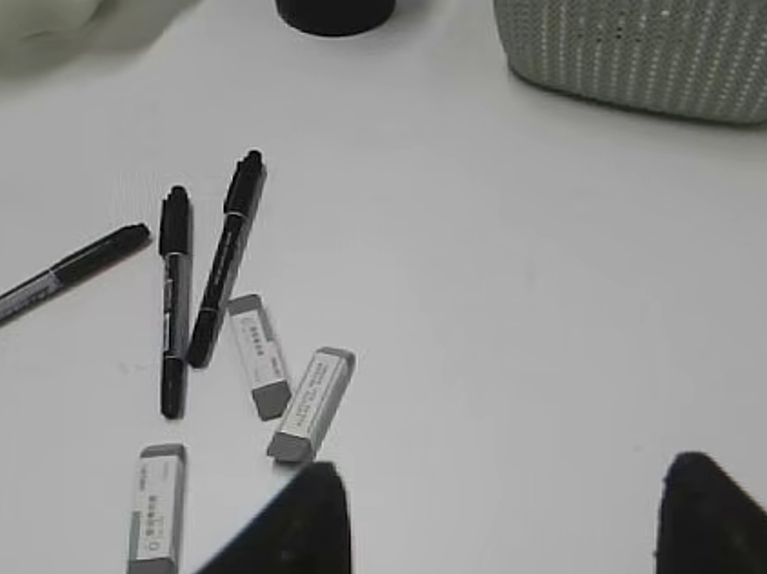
To pick up the eraser at <311, 400>, how wide is it across? 0.7 in
What's the as-the-crow-flies distance from the pens at <226, 249> to the eraser at <311, 400>? 3.9 in
